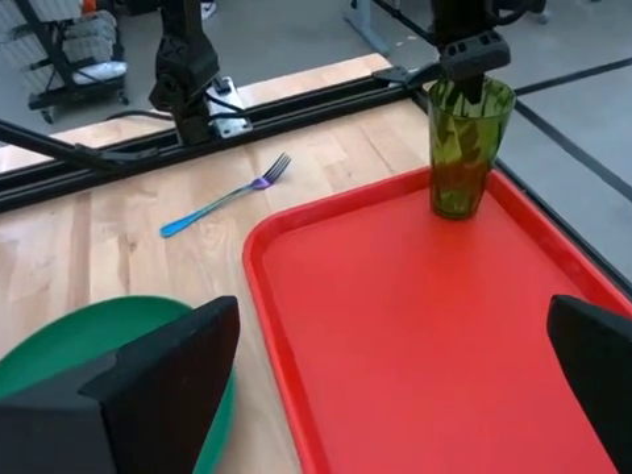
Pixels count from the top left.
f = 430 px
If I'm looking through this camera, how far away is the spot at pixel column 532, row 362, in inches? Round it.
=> 16 in
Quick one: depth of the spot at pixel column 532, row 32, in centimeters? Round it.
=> 263 cm
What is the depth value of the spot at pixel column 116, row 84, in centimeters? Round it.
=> 264 cm
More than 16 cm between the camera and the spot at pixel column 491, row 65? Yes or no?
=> yes
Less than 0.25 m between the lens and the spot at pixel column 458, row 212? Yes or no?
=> no
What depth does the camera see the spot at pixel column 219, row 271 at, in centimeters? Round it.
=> 52 cm
